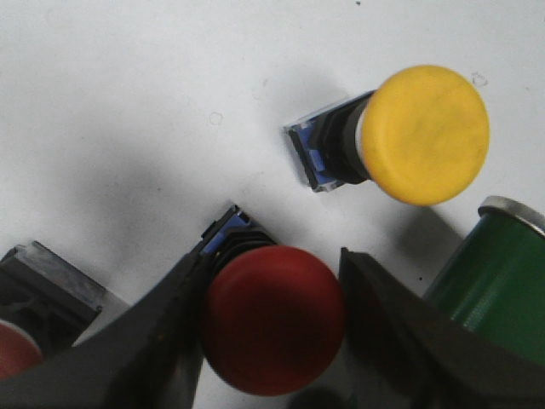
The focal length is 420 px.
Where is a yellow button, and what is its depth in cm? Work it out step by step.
Location: (424, 128)
Opposite edges: (425, 66), (425, 204)
Span in pixels = 204 - 66 = 138 px
Actual span ≈ 3.8 cm
Depth = focal length · actual span / span in pixels = 420 · 3.8 / 138 = 11.6 cm
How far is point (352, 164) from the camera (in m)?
0.137
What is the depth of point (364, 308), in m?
0.102
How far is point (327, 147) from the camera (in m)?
0.150
